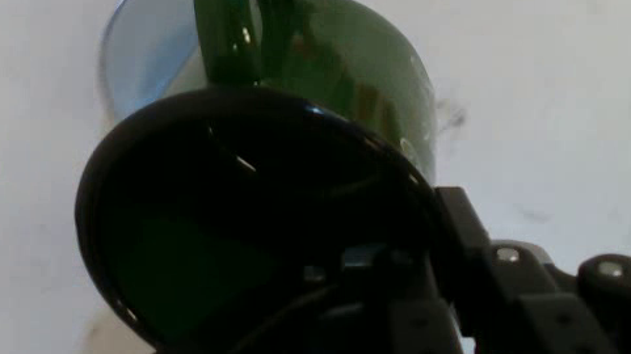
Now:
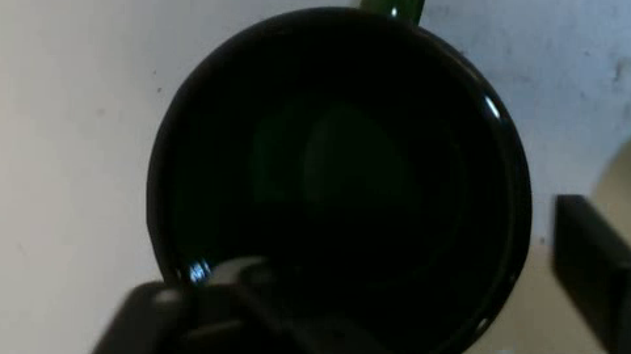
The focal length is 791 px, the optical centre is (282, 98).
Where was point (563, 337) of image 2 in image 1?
out of view
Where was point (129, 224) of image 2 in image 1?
out of view
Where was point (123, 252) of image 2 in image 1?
out of view
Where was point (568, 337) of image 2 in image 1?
out of view
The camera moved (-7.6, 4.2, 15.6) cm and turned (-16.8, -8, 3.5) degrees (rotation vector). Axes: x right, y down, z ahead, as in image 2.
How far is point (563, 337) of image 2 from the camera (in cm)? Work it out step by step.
Match in image 1: out of view, so can't triangulate
Depth: about 25.2 cm
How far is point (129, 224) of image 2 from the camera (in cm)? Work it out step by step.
Match in image 1: out of view, so can't triangulate
Depth: about 27.8 cm
